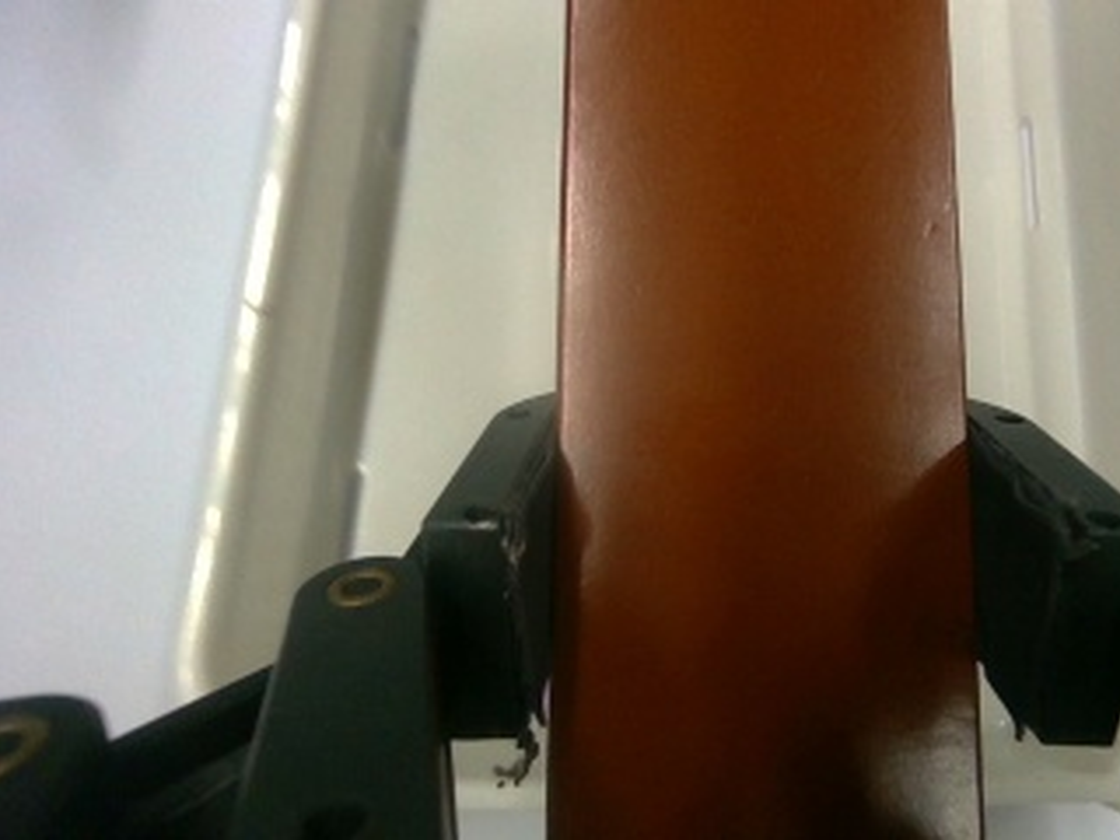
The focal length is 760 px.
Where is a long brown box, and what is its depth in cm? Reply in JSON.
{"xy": [768, 684], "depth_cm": 7.4}
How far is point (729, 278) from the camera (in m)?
0.078
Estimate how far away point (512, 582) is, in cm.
6.7
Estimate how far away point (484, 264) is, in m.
0.186
